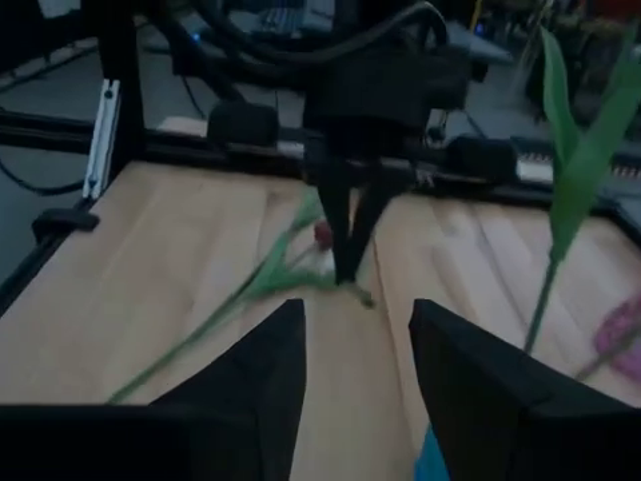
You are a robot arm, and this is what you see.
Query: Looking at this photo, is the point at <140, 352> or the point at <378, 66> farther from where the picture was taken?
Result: The point at <140, 352>.
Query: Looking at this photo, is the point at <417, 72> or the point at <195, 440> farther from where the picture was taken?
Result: The point at <417, 72>.
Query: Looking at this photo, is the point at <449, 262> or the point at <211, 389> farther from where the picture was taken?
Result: The point at <449, 262>.
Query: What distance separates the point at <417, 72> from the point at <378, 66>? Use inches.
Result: Approximately 0.8in.
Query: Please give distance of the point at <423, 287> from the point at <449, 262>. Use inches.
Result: Approximately 2.5in.
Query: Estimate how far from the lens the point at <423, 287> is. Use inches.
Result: Approximately 18.0in.
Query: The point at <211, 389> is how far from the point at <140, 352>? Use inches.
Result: Approximately 12.3in.
